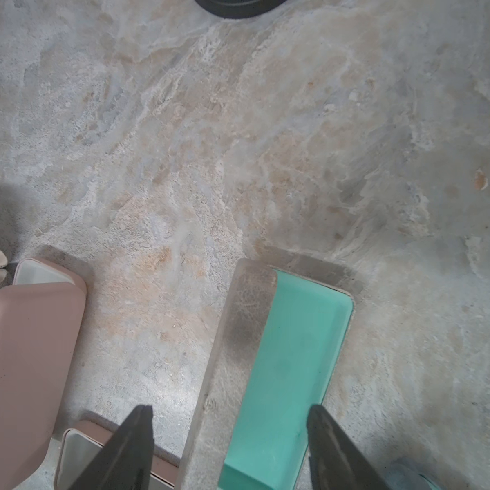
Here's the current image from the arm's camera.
Which way to the smooth teal tray located at (308, 319) from the tool tip, left or right?
Options: right | left
right

The smooth teal tray located at (308, 319): how far in front of the fingers, along the direction the hand points?
Options: 15.7 centimeters | 8.7 centimeters
8.7 centimeters

